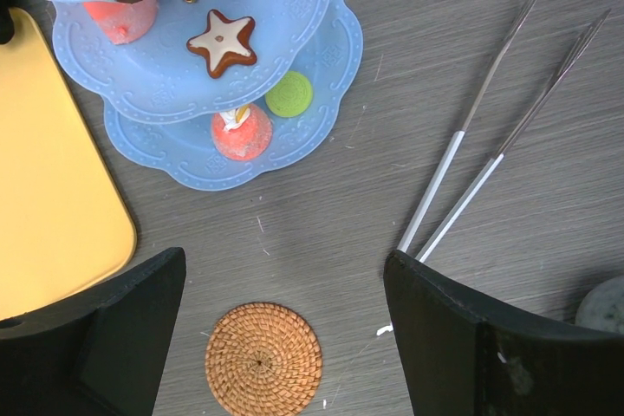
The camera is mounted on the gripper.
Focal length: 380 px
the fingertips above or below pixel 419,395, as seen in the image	above
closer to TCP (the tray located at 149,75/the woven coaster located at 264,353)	tray
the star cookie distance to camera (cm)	25.2
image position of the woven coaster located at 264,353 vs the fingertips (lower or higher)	lower
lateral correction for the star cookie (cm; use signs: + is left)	4.2
